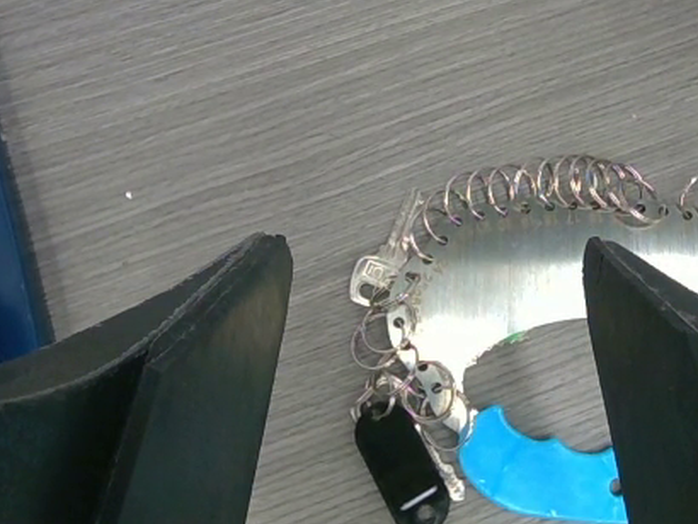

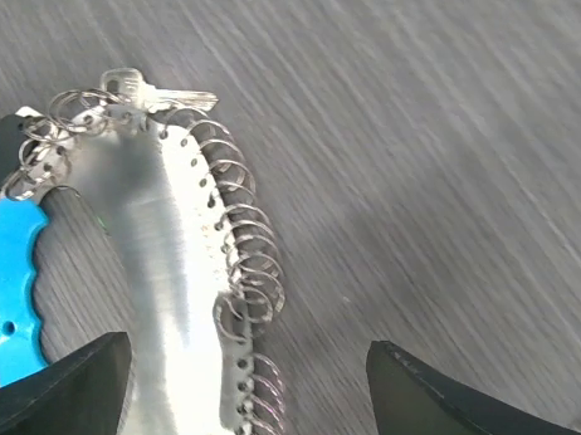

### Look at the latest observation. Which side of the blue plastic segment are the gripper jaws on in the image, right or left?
Right

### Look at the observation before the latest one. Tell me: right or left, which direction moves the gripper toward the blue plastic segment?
Right

